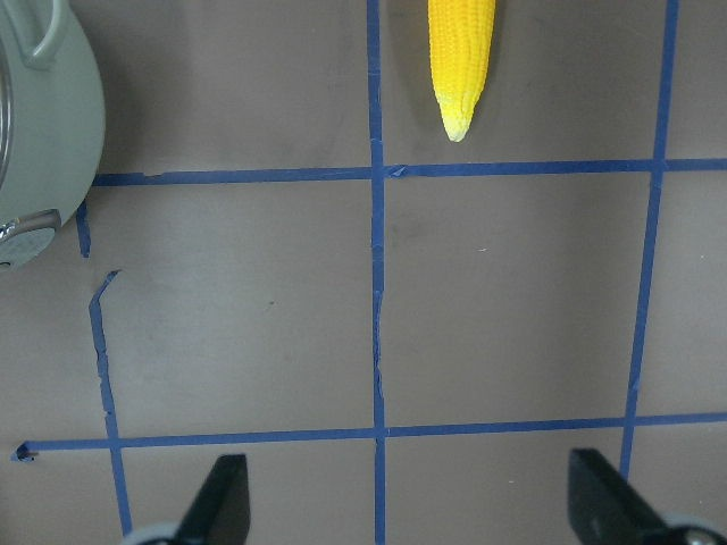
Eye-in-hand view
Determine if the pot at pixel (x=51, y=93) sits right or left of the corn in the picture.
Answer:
left
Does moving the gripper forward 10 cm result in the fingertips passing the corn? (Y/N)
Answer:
N
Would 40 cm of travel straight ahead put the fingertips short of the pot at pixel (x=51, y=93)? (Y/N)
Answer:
N
